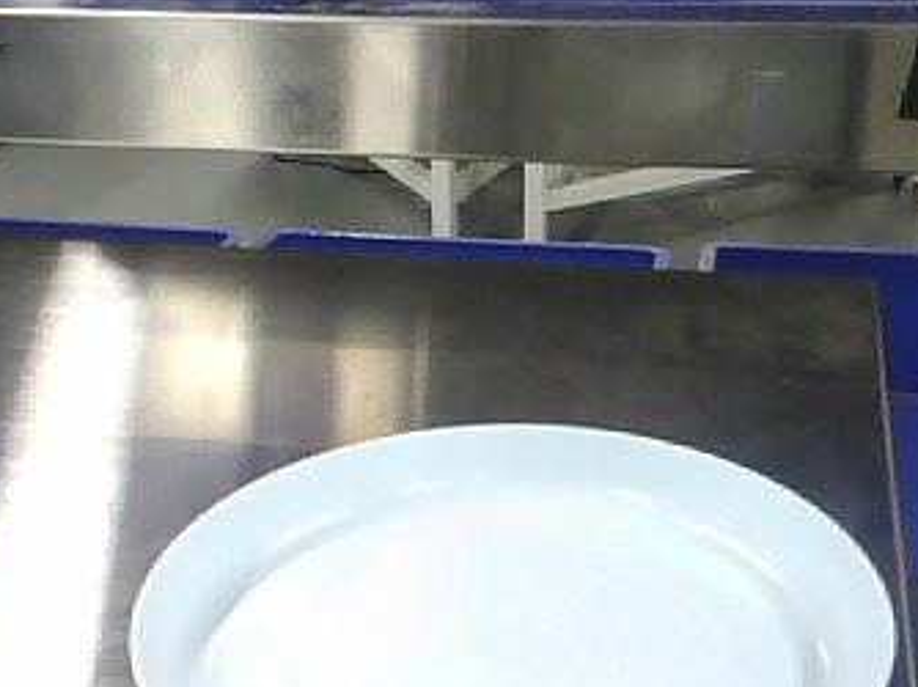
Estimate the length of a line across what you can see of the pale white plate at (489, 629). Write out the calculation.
Real span ≈ 18.2 cm
Edge pixels: (135, 608), (892, 654)
Span in the image = √((892 - 135)² + (654 - 608)²) = 758 px
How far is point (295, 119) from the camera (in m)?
0.61
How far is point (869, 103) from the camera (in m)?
0.55
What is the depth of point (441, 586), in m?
0.38
